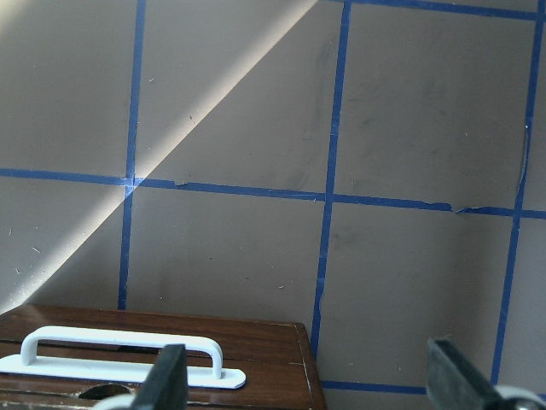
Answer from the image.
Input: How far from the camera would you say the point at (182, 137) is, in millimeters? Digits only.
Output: 474
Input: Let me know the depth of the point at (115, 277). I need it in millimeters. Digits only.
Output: 485
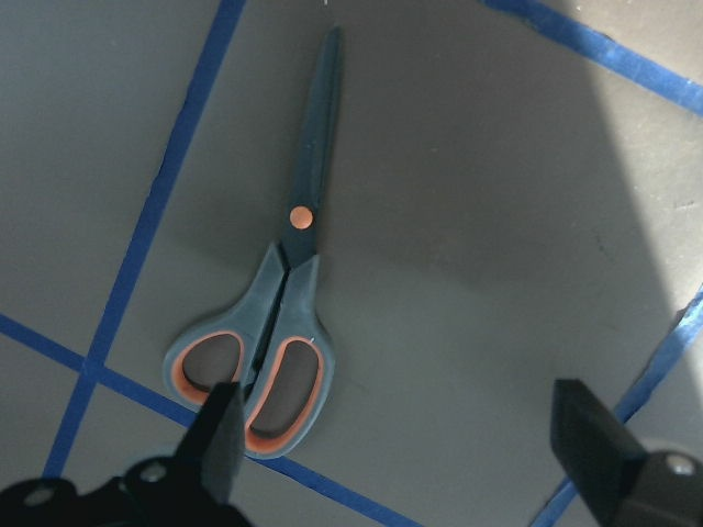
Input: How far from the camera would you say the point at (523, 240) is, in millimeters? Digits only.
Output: 224
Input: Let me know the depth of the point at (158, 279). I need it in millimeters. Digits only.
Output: 244
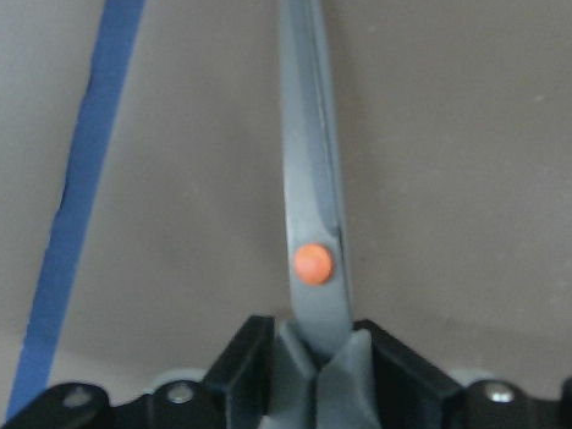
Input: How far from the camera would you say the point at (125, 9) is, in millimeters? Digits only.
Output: 141
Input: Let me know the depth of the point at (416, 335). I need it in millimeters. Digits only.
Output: 152
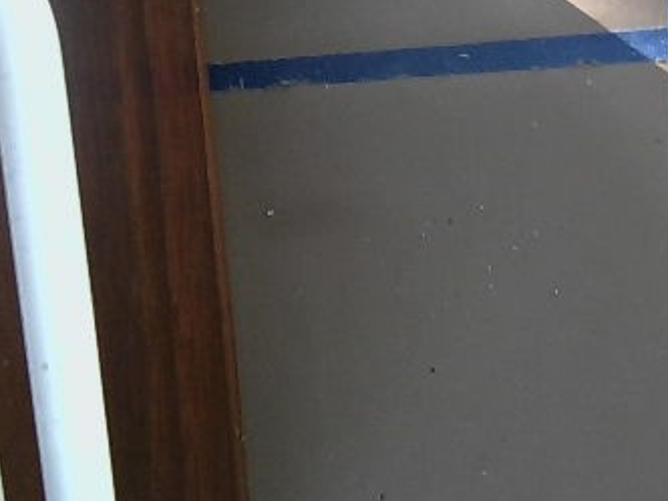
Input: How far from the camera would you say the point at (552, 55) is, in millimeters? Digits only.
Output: 291
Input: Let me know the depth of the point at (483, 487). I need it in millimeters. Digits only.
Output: 323
